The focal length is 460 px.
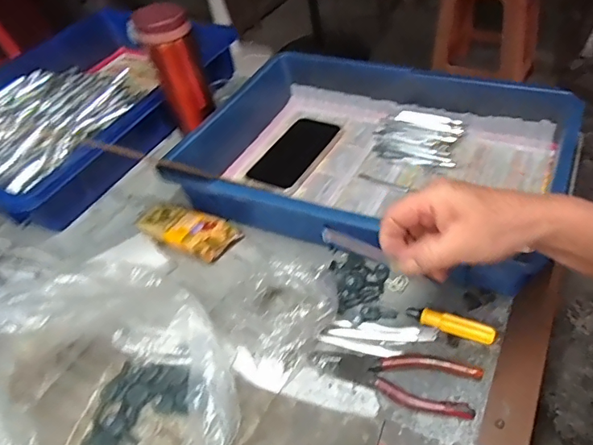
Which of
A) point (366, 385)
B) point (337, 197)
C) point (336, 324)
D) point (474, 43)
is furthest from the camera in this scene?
point (474, 43)

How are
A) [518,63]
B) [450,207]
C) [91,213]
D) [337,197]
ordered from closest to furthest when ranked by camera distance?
[450,207], [337,197], [91,213], [518,63]

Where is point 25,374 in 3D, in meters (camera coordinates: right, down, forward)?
(-0.243, 0.140, 0.472)

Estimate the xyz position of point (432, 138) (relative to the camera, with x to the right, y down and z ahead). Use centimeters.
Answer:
(18.0, -11.1, 59.4)

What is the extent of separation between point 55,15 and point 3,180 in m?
1.911

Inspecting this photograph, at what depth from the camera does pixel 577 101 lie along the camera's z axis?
1.602 ft

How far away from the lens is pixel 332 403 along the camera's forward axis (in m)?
0.399

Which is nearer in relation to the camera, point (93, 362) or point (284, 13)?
point (93, 362)

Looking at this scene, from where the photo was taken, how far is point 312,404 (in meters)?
0.397

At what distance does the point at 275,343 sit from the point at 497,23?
59.93 inches

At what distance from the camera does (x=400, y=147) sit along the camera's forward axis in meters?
0.598

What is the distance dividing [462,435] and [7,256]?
0.538 metres

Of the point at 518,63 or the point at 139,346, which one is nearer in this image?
the point at 139,346

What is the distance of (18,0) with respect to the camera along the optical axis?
2108 mm

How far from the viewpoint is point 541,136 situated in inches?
21.97

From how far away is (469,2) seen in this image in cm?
149.9

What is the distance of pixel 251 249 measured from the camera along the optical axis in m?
0.548

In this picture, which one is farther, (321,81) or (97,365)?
(321,81)

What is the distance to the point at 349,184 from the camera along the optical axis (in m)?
0.582

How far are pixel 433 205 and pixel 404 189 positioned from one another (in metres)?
0.260

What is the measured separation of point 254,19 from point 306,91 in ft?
6.194

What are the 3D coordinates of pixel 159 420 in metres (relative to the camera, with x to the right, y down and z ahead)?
(-0.115, 0.171, 0.423)

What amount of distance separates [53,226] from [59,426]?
0.886ft
